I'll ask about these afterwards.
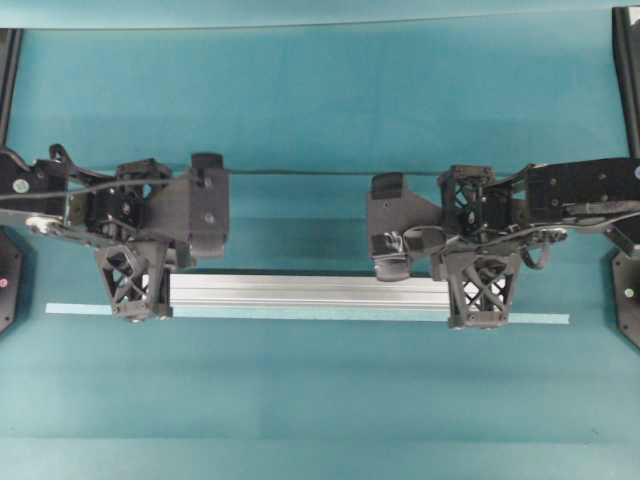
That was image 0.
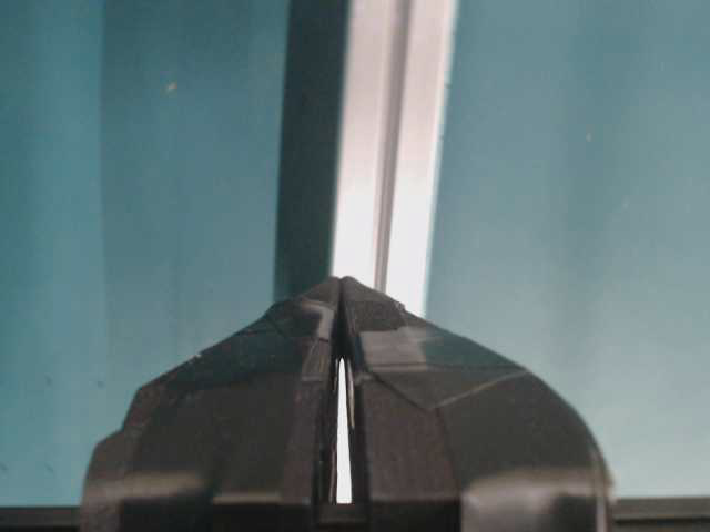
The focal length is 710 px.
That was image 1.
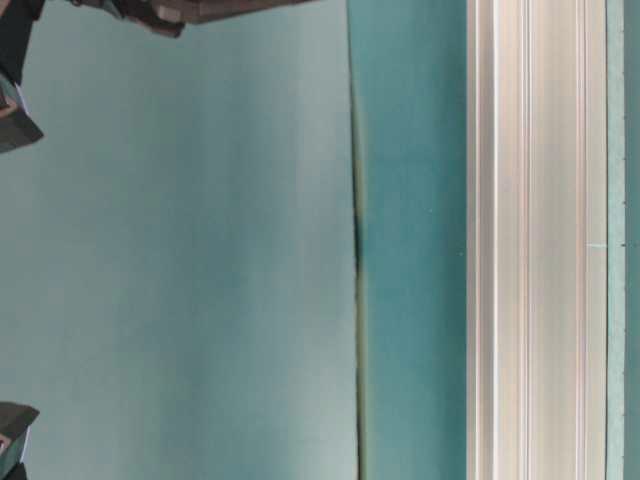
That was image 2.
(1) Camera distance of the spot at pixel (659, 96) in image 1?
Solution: 264 mm.
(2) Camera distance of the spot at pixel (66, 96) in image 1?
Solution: 258 mm.
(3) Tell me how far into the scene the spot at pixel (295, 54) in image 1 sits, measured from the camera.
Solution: 255 mm.
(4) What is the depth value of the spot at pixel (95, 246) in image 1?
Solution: 270 mm.
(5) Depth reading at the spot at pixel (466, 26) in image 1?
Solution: 257 mm.
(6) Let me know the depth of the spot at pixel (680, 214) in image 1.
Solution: 274 mm.
